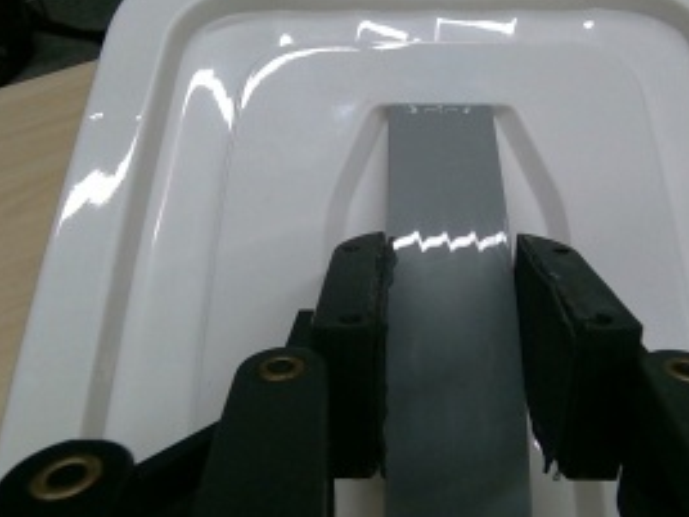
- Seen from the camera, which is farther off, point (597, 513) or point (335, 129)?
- Point (335, 129).
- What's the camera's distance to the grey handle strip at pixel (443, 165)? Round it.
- About 10 centimetres.
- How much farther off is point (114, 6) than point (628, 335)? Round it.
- About 153 centimetres.
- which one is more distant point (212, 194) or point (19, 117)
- Point (19, 117).
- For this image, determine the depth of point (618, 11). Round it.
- About 15 centimetres.
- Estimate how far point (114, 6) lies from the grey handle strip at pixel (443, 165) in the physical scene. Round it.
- About 177 centimetres.
